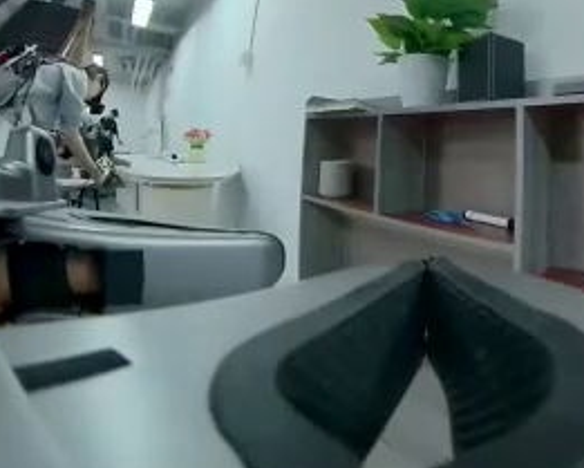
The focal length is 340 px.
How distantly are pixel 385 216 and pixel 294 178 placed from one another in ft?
2.213

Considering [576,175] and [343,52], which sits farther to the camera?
[343,52]

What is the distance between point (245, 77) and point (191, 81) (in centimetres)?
164.9

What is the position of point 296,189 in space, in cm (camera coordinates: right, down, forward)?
(1.3, -15.9, 128.1)

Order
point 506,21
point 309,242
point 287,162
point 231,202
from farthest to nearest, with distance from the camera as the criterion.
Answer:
point 231,202 → point 287,162 → point 309,242 → point 506,21

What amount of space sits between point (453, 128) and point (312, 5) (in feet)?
2.799

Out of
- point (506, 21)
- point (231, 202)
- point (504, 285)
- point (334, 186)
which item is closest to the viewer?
point (504, 285)

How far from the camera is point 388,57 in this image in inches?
22.38

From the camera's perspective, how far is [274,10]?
1.422m

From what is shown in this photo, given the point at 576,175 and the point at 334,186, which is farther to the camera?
the point at 334,186

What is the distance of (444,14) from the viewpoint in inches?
17.20

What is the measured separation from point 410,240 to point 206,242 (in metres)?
0.694

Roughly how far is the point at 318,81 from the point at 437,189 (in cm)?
62.1

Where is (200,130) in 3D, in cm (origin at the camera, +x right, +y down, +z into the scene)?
(-54.1, -54.6, 197.6)

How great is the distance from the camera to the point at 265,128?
59.65 inches

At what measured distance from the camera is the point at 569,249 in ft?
1.441

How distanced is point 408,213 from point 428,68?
30.1 cm

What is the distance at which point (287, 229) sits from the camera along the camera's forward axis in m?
1.374

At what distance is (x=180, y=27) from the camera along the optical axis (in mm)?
4200

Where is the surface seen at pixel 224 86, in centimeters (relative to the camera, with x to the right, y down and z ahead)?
(-47.1, -88.7, 211.5)

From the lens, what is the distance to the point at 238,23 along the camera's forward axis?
1.925 metres

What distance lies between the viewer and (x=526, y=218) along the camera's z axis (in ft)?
1.312
